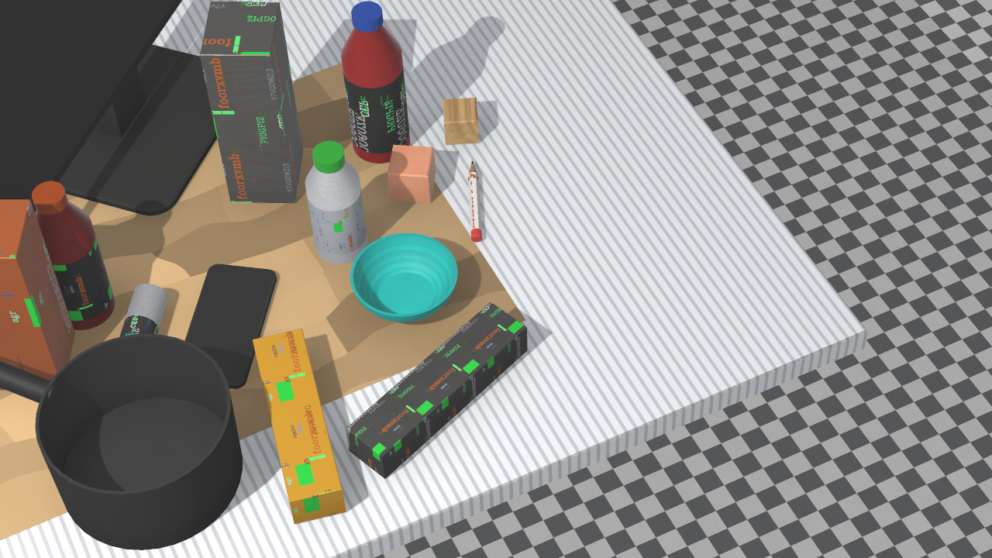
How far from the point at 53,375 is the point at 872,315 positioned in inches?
60.92

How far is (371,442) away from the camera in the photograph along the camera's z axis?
1.68 m

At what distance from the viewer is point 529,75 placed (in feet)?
6.63

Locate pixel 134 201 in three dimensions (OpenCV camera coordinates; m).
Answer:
(-0.366, -0.078, 1.910)

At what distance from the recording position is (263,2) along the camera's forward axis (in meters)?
1.80

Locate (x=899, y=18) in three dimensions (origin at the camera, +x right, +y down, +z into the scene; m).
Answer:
(0.717, -0.464, 3.356)

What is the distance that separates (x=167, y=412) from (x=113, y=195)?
10.96 inches

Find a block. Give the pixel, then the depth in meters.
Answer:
(411, 173), 1.880 meters

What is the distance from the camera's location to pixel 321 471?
166.4 cm

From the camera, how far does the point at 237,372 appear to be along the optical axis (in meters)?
1.77

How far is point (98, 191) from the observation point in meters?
1.92

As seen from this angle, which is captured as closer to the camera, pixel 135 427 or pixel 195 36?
pixel 135 427

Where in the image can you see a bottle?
(374, 86)

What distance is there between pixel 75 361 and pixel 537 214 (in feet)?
1.60

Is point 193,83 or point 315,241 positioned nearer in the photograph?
point 315,241

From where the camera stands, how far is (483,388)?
175.9 cm

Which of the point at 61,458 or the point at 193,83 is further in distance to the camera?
the point at 193,83

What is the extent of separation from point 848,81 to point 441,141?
1.47m

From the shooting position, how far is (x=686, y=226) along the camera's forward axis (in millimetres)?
1880
